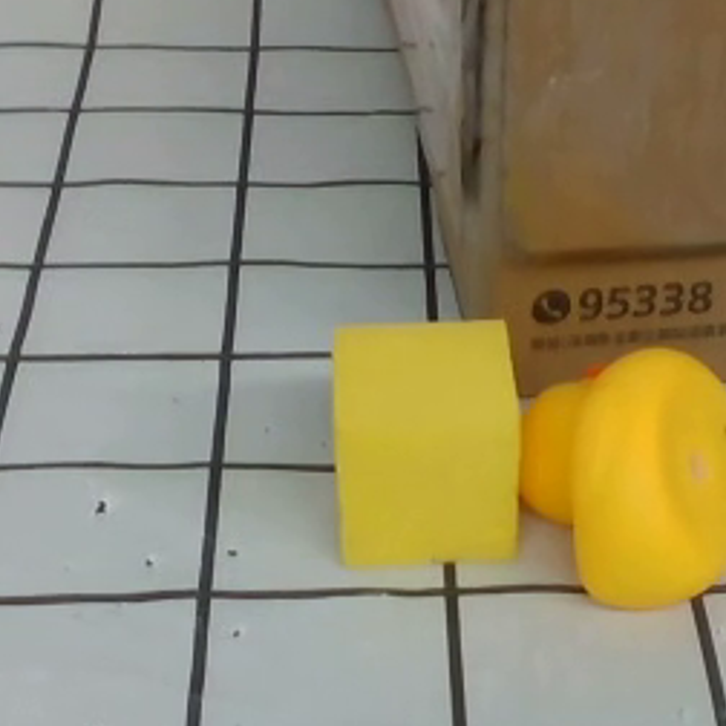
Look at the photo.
For my lab report, what is the width of the yellow foam cube near (427, 404)? 1.4 inches
depth of the yellow foam cube near (427, 404) 13.0 inches
